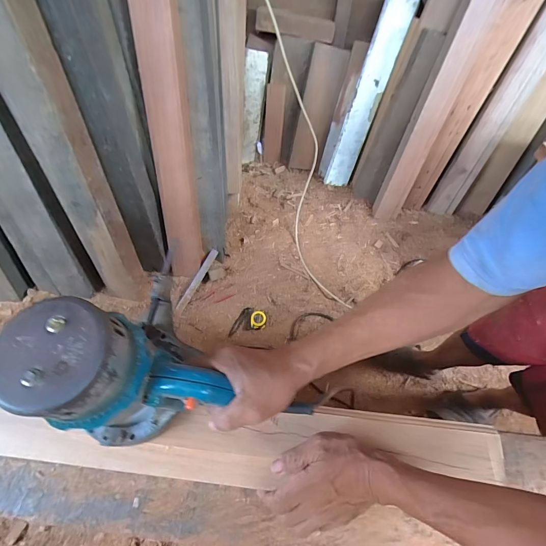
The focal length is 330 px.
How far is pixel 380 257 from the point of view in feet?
4.236

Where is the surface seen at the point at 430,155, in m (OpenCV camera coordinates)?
(0.611, -0.457, 1.263)

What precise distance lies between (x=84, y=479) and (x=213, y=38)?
40.81 inches

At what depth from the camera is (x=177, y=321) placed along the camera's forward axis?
44.45 inches

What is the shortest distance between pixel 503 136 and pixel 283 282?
0.964m

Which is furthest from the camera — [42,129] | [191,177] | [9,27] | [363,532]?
[191,177]

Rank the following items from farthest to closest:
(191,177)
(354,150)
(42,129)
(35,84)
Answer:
(354,150)
(191,177)
(42,129)
(35,84)

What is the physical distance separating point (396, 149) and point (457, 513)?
123.3 centimetres

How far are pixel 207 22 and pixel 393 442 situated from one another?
39.44 inches

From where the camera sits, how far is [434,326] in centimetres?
34.6

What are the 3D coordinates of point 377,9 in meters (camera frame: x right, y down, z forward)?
(0.464, -1.167, 1.444)

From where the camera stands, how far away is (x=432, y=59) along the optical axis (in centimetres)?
113.3

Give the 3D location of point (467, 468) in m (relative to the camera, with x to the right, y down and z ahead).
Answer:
(0.240, 0.242, 0.402)

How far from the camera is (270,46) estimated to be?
1.287 m

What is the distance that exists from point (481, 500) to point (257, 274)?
0.983m

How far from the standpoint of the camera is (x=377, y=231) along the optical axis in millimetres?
1352

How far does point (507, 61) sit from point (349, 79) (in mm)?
563

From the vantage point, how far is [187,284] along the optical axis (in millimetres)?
1199

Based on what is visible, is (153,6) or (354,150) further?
(354,150)

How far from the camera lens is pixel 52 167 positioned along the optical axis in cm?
79.6

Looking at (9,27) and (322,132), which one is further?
(322,132)

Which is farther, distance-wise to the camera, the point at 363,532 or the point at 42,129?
the point at 42,129

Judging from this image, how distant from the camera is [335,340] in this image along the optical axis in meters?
0.347
